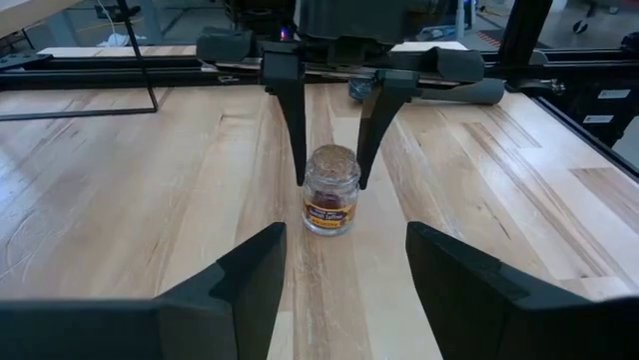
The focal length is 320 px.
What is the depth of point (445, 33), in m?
2.265
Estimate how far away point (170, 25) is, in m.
3.616
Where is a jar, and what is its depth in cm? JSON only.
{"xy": [331, 185], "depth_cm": 21.6}
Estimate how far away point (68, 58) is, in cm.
49.2
